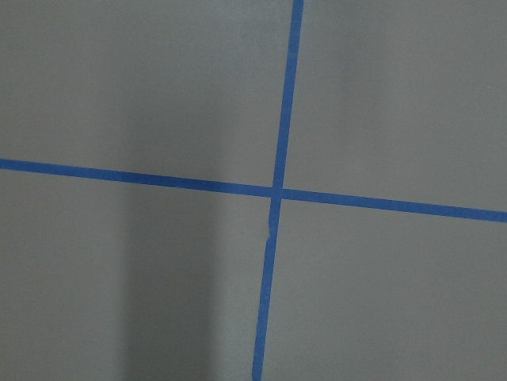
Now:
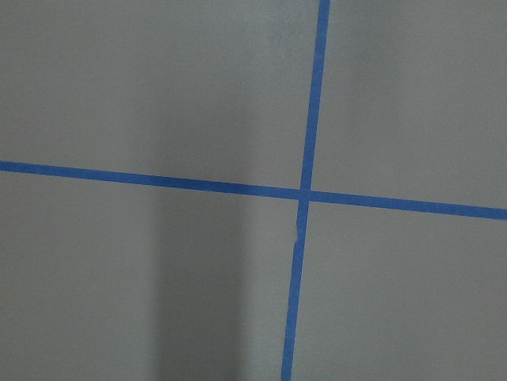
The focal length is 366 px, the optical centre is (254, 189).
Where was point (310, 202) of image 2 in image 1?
[283, 200]
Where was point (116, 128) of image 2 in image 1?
[86, 123]
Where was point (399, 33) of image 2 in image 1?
[371, 34]
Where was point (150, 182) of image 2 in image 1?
[121, 178]
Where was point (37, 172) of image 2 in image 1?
[2, 167]
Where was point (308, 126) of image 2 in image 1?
[281, 124]
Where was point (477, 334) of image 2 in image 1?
[442, 329]
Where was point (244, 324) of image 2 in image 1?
[215, 321]
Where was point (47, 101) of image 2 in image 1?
[13, 93]
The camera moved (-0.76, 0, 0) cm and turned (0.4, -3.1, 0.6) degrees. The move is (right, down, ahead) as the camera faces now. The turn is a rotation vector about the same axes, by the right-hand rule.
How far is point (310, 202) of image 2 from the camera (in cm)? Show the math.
In image 1: (283, 200)
Lens distortion: small
Without the rotation = (283, 200) rotated by (-0.4, 3.1, -0.6) degrees = (303, 202)
Parallax in x = 303 - 310 = -7 px, too small to triangulate
Estimated depth ≈ 34.8 cm
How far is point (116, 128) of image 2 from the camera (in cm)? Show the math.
In image 1: (86, 123)
Lens distortion: small
Without the rotation = (86, 123) rotated by (-0.4, 3.1, -0.6) degrees = (109, 129)
Parallax in x = 109 - 116 = -7 px, too small to triangulate
Estimated depth ≈ 36.1 cm
